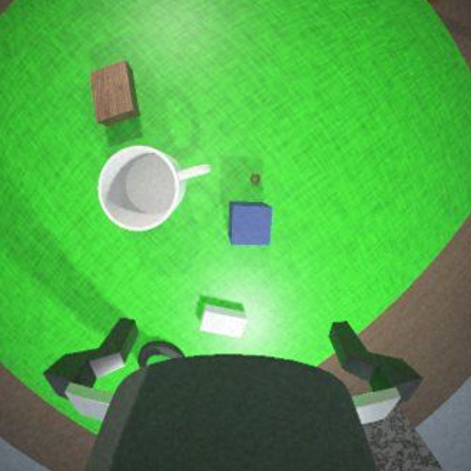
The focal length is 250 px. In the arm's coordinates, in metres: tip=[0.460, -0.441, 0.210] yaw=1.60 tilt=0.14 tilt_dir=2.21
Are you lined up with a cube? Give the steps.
Cube: pixel (249, 224)
Where the gripper would land: (214, 224)
Error right in the picture ≈ 0.042 m
Error up in the picture ≈ 0.011 m
Picture right, in the arm's axes = (cos(yaw), sin(yaw)) = (cos(1.60), sin(1.60)) = (-0.029, 1.000)
Picture up, in the arm's axes = (-sin(yaw), cos(yaw)) = (-1.000, -0.029)
Move = error right × picture right + error up × picture up = 0.042 × (-0.029, 1.000) + 0.011 × (-1.000, -0.029) = (-0.012, 0.042) m
Target = tip + move = (0.460, -0.441) + (-0.012, 0.042) = (0.448, -0.399) m
Length of the move = √((-0.012)² + 0.042²) = 0.044 m
Lined up (within 0.02 m)? 0.044 ≥ 0.02, so no
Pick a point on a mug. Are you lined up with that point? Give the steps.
Mug: pixel (143, 186)
Where the gripper would land: (214, 224)
Error right in the picture ≈ -0.100 m
Error up in the picture ≈ 0.058 m
Picture right, in the arm's axes = (cos(yaw), sin(yaw)) = (cos(1.60), sin(1.60)) = (-0.029, 1.000)
Picture up, in the arm's axes = (-sin(yaw), cos(yaw)) = (-1.000, -0.029)
Move = error right × picture right + error up × picture up = -0.100 × (-0.029, 1.000) + 0.058 × (-1.000, -0.029) = (-0.055, -0.102) m
Target = tip + move = (0.460, -0.441) + (-0.055, -0.102) = (0.405, -0.543) m
Length of the move = √((-0.055)² + (-0.102)²) = 0.116 m
Lined up (within 0.02 m)? 0.116 ≥ 0.02, so no
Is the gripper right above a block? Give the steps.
Block: pixel (113, 93)
Where the gripper would land: (214, 224)
Error right in the picture ≈ -0.135 m
Error up in the picture ≈ 0.187 m
Picture right, in the arm's axes = (cos(yaw), sin(yaw)) = (cos(1.60), sin(1.60)) = (-0.029, 1.000)
Picture up, in the arm's axes = (-sin(yaw), cos(yaw)) = (-1.000, -0.029)
Move = error right × picture right + error up × picture up = -0.135 × (-0.029, 1.000) + 0.187 × (-1.000, -0.029) = (-0.183, -0.140) m
Target = tip + move = (0.460, -0.441) + (-0.183, -0.140) = (0.277, -0.581) m
Length of the move = √((-0.183)² + (-0.140)²) = 0.230 m
Lined up (within 0.02 m)? 0.230 ≥ 0.02, so no
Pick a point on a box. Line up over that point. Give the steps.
Box: pixel (222, 321)
Where the gripper would land: (214, 224)
Error right in the picture ≈ 0.009 m
Error up in the picture ≈ -0.149 m
Picture right, in the arm's axes = (cos(yaw), sin(yaw)) = (cos(1.60), sin(1.60)) = (-0.029, 1.000)
Picture up, in the arm's axes = (-sin(yaw), cos(yaw)) = (-1.000, -0.029)
Move = error right × picture right + error up × picture up = 0.009 × (-0.029, 1.000) + (-0.149) × (-1.000, -0.029) = (0.149, 0.013) m
Target = tip + move = (0.460, -0.441) + (0.149, 0.013) = (0.609, -0.428) m
Length of the move = √(0.149² + 0.013²) = 0.150 m
Already lined up (within 0.02 m)? 0.150 ≥ 0.02, so no
